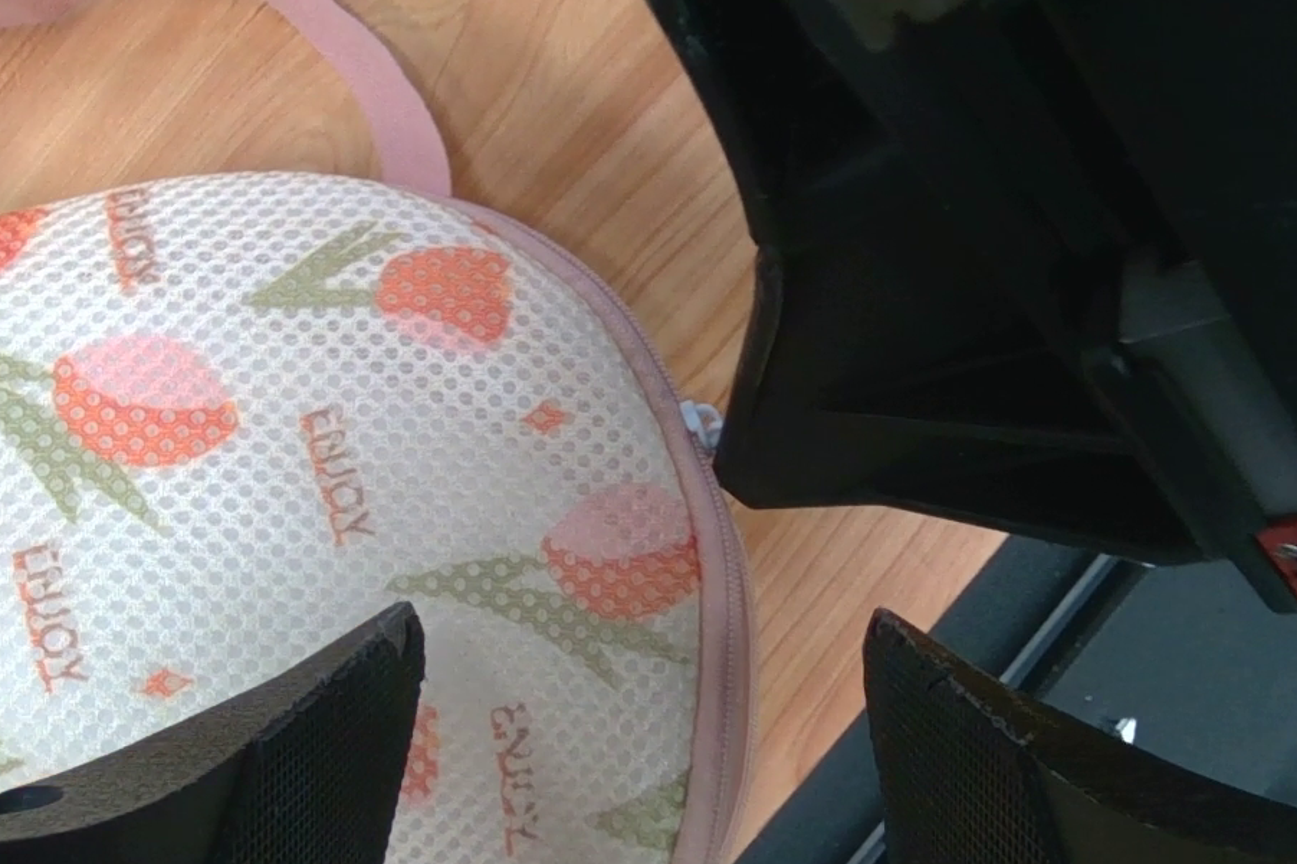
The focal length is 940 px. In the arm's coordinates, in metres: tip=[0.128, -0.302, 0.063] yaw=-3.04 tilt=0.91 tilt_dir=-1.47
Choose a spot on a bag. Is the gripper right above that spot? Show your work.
Bag: pixel (154, 420)
Spot straight below the gripper: (639, 635)
Gap right in the picture ≈ -0.081 m
Gap up in the picture ≈ 0.034 m
Picture right, in the arm's axes = (cos(yaw), sin(yaw)) = (cos(-3.04), sin(-3.04)) = (-0.995, -0.101)
Picture up, in the arm's axes = (-sin(yaw), cos(yaw)) = (0.101, -0.995)
Move = gap right · picture right + gap up · picture up = -0.081 · (-0.995, -0.101) + 0.034 · (0.101, -0.995) = (0.084, -0.026) m
New position = tip + move = (0.128, -0.302) + (0.084, -0.026) = (0.212, -0.328) m
Length of the move = √(0.084² + (-0.026)²) = 0.088 m
Lined up (within 0.02 m)? 0.088 ≥ 0.02, so no
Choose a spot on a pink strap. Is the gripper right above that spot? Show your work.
Pink strap: pixel (397, 115)
Spot straight below the gripper: (639, 635)
Gap right in the picture ≈ -0.053 m
Gap up in the picture ≈ 0.108 m
Picture right, in the arm's axes = (cos(yaw), sin(yaw)) = (cos(-3.04), sin(-3.04)) = (-0.995, -0.101)
Picture up, in the arm's axes = (-sin(yaw), cos(yaw)) = (0.101, -0.995)
Move = gap right · picture right + gap up · picture up = -0.053 · (-0.995, -0.101) + 0.108 · (0.101, -0.995) = (0.064, -0.102) m
New position = tip + move = (0.128, -0.302) + (0.064, -0.102) = (0.192, -0.404) m
Length of the move = √(0.064² + (-0.102)²) = 0.120 m
Lined up (within 0.02 m)? 0.120 ≥ 0.02, so no
